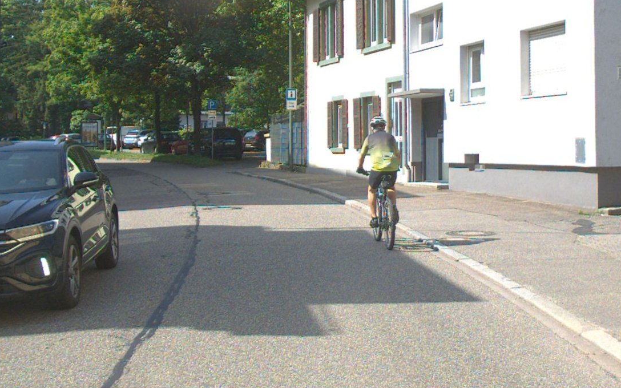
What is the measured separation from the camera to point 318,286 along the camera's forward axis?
9571mm

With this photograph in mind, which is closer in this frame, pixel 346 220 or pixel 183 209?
pixel 346 220

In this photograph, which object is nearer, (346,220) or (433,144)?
(346,220)

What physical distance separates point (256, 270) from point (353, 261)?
132cm

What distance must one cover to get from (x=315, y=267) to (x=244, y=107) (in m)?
56.6

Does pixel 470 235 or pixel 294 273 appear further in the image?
pixel 470 235

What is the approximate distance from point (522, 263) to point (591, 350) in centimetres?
429

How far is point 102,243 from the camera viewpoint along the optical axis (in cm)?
1033

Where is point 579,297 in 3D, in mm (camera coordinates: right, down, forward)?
(2490, 916, 8483)

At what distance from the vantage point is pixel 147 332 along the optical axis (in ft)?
24.3

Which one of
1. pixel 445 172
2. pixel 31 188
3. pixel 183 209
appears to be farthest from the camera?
pixel 445 172

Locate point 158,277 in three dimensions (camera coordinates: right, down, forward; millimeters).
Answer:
(-1675, 873, 10354)

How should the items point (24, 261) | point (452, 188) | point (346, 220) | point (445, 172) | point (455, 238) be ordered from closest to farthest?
point (24, 261), point (455, 238), point (346, 220), point (452, 188), point (445, 172)

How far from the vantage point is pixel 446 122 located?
75.8ft

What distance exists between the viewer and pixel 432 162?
24812 millimetres

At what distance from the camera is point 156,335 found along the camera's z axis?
24.1ft

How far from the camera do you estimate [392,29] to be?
26368 mm

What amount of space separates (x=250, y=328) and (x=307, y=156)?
27.0 m

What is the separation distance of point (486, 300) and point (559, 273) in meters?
1.70

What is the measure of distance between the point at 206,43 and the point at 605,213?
30051 mm

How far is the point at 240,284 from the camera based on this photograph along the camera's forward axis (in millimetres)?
9775

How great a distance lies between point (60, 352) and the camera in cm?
686

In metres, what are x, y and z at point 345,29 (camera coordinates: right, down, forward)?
(1.16, -5.25, 30.59)
